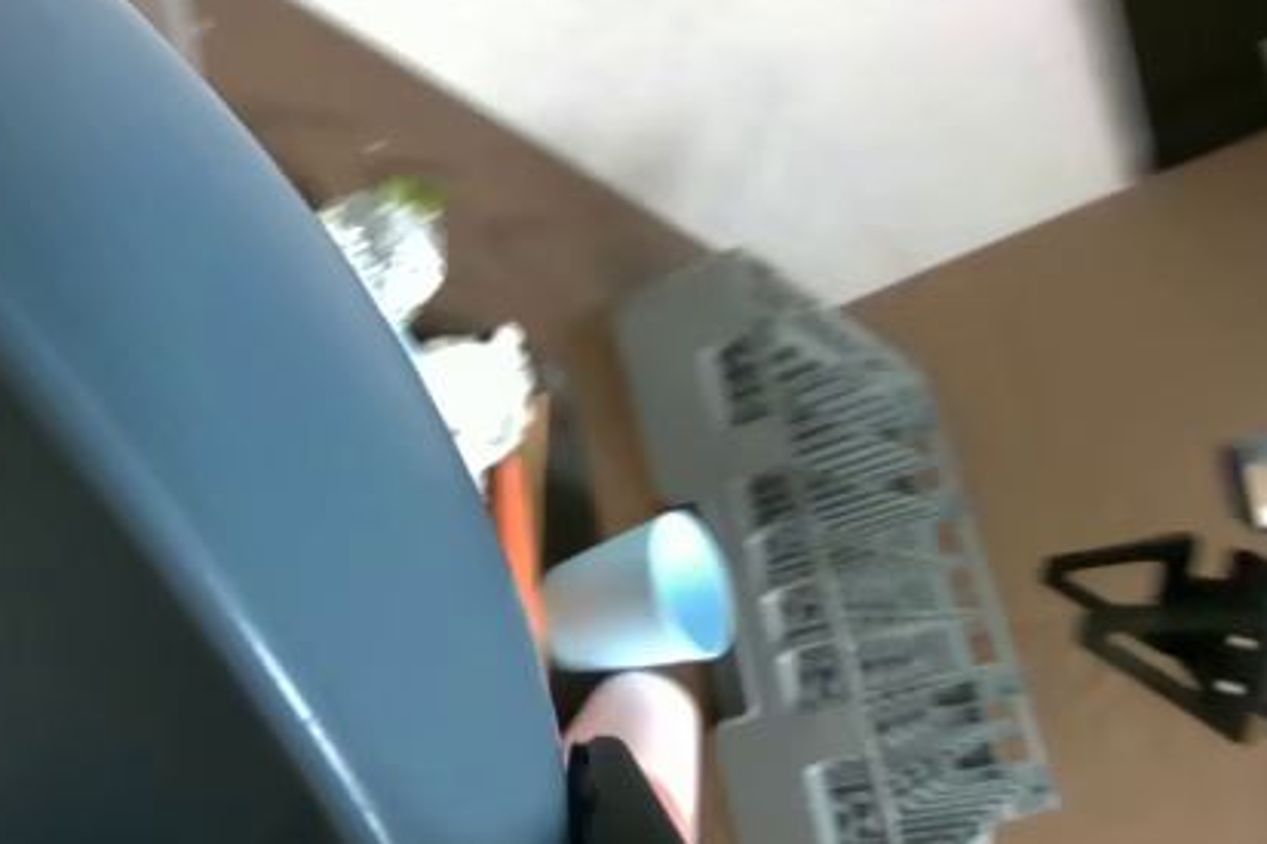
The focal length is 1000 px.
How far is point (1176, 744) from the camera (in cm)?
93.4
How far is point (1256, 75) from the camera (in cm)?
90.3
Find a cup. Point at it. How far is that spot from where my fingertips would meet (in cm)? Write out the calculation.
Where the fingertips would meet: pixel (544, 787), depth ~ 9.5 cm
Cup: pixel (639, 596), depth ~ 48.5 cm
Forward = object depth - fingertip depth = 48.5 - 9.5 = 39.0 cm
Right of the fingertips ~ 4.2 cm
Down from the fingertips ~ 4.5 cm
Distance = sqrt(forward**2 + right**2 + down**2) = sqrt(39.0**2 + 4.2**2 + 4.5**2) = 39.5 cm
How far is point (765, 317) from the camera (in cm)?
79.0
